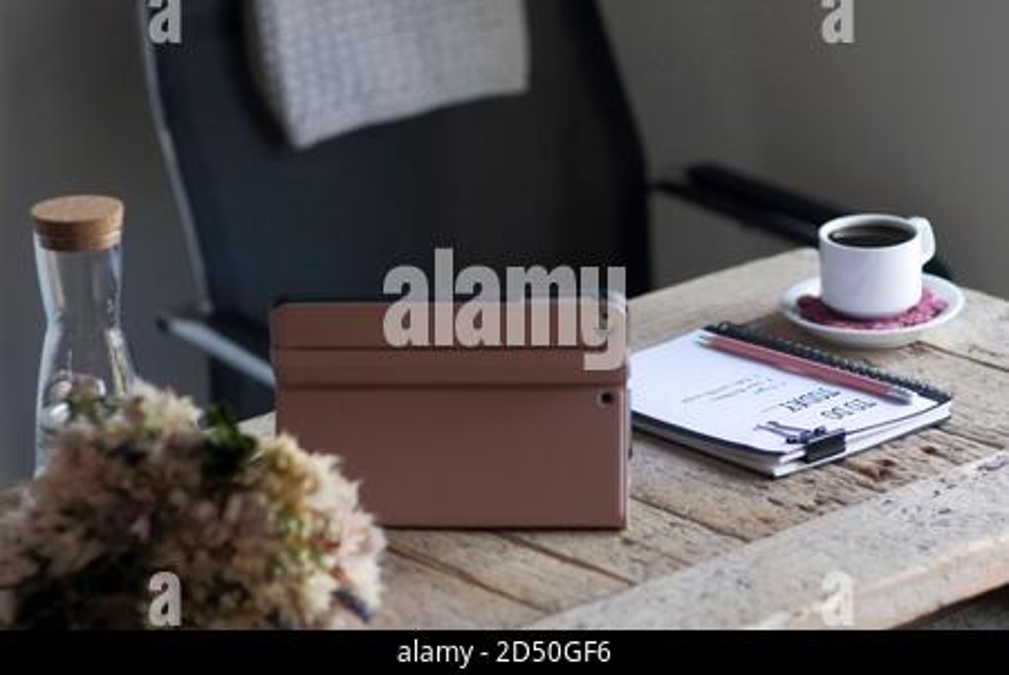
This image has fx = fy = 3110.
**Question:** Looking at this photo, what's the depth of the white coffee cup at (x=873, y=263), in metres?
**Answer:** 2.40 meters

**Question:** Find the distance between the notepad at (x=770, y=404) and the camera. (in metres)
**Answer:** 2.26 meters

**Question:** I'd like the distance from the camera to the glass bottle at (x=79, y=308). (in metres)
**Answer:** 2.17 meters

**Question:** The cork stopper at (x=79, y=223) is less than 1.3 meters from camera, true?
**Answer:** no

